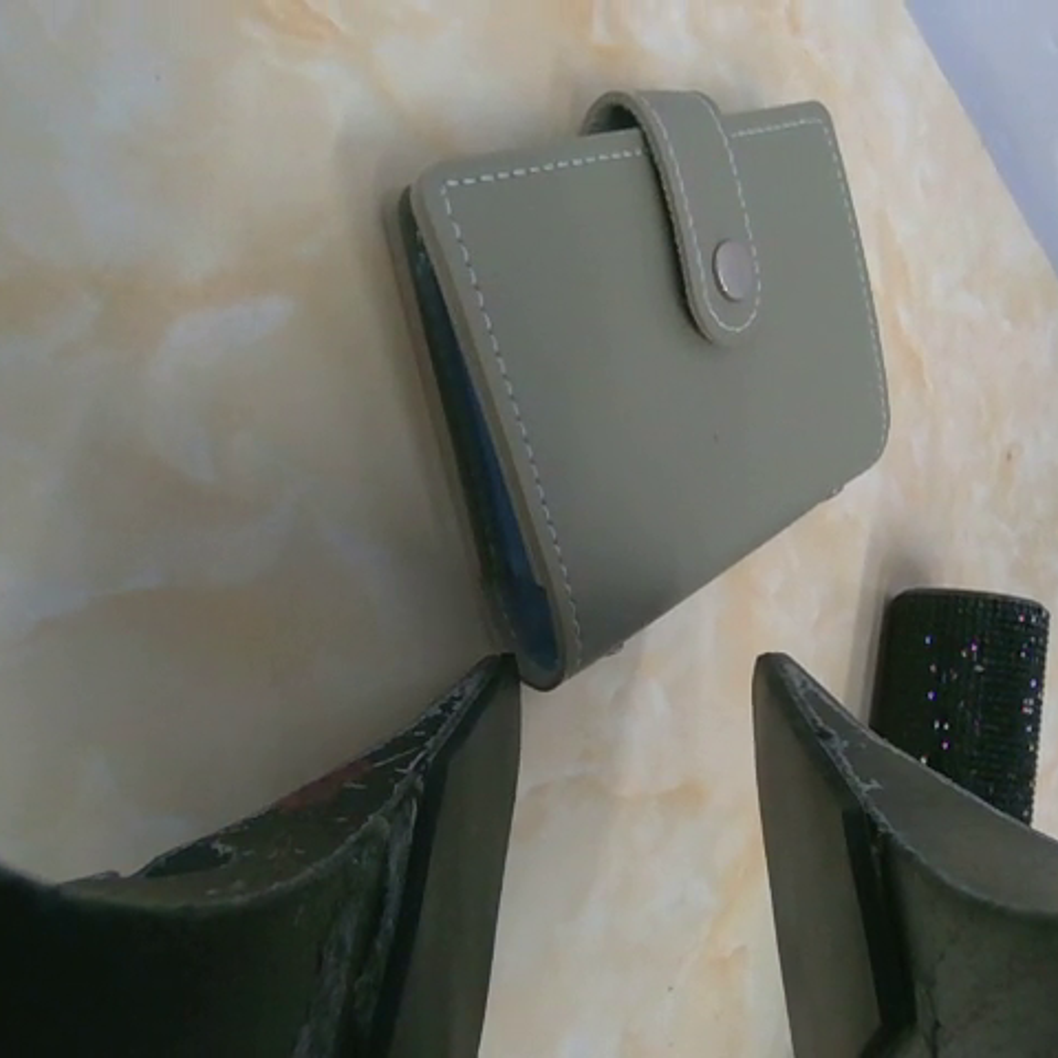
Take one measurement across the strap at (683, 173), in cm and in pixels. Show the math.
Actual size ~ 4.1 cm
Edge pixels: (640, 92), (758, 314)
Size in pixels = sqrt((758 - 640)**2 + (314 - 92)**2) = 251 px
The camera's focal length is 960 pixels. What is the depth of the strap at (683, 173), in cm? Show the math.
Depth = focal length * actual size / size in pixels = 960 * 4.1 / 251 = 15.7 cm
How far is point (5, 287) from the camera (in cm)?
9.8
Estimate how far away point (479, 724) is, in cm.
10.9
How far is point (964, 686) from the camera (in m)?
0.231
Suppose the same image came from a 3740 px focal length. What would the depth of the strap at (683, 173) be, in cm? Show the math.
Depth = focal length * actual size / size in pixels = 3740 * 4.1 / 251 = 61.1 cm
